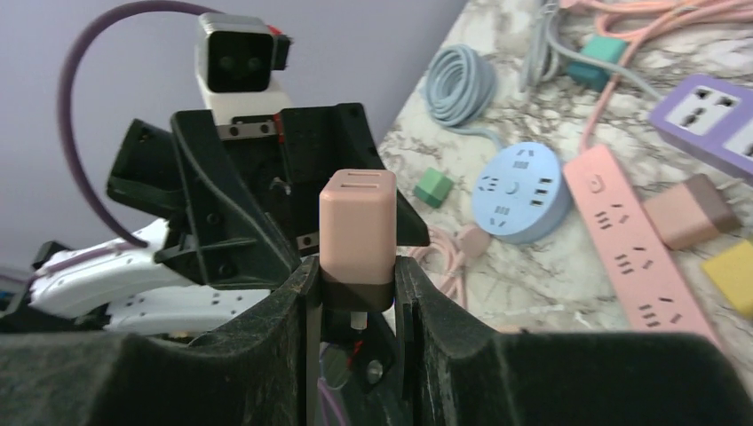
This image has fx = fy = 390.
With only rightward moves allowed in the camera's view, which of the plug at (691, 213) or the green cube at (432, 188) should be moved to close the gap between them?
The green cube.
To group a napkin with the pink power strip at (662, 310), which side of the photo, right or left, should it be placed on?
Right.
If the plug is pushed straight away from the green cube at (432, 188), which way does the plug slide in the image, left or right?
Right.
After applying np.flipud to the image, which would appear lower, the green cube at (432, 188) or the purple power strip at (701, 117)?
The purple power strip.
